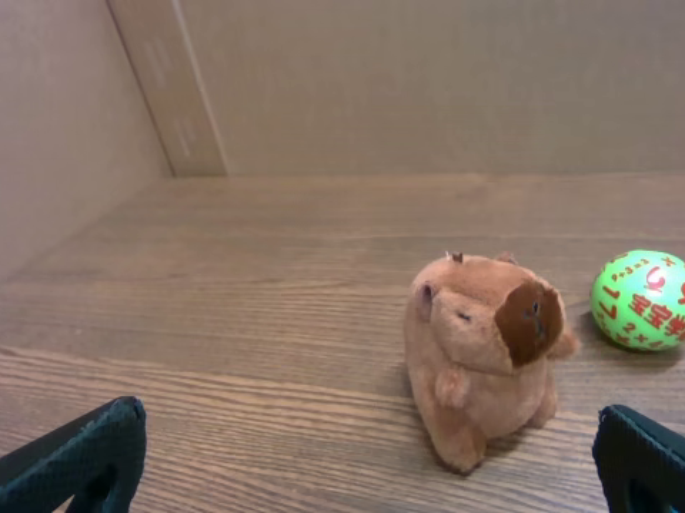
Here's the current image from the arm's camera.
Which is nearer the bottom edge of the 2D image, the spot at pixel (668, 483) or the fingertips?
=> The spot at pixel (668, 483) is nearer the bottom of the 2D image than the fingertips.
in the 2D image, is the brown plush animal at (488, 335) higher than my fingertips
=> Yes.
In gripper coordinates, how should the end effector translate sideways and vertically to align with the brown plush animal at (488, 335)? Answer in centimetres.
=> Move 5.3 cm right and 5.2 cm down.
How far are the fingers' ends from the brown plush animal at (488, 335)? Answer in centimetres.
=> My estimate: 12.7 cm.
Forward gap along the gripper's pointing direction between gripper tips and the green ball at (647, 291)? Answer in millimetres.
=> 170 mm in the pointing direction.
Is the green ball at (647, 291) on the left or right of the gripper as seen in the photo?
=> Right, judging by the image.
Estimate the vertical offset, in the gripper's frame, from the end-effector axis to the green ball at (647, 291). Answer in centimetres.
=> It's 6.8 cm down.
